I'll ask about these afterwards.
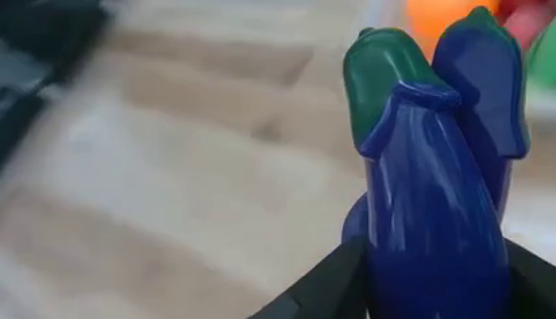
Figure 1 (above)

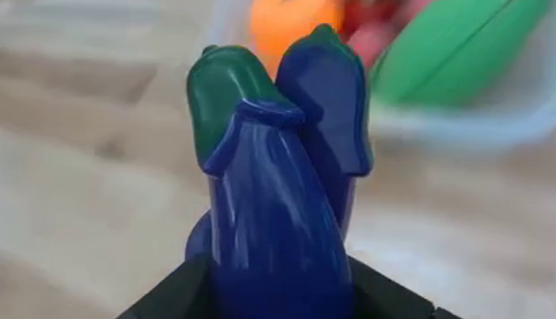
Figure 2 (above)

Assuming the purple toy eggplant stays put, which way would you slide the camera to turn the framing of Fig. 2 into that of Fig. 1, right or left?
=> Left.
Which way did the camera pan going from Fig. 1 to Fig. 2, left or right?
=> Right.
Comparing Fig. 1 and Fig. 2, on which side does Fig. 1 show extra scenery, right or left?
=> Left.
